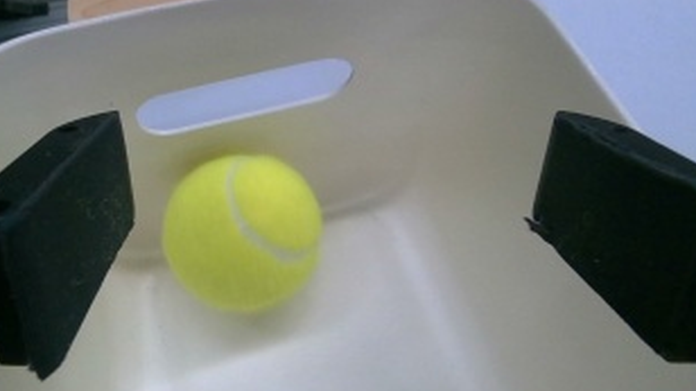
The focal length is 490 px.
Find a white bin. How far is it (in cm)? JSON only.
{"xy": [448, 344], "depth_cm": 23.9}
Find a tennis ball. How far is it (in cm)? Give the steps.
Position in the image: (240, 220)
Edges: (163, 233), (319, 233)
Apparent span = 319 - 163 = 156 px
Real span ~ 6.8 cm
Depth = focal length * real span / apparent span = 490 * 6.8 / 156 = 21.4 cm
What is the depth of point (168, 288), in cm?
24.7
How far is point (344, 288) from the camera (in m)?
0.251
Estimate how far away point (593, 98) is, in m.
0.137
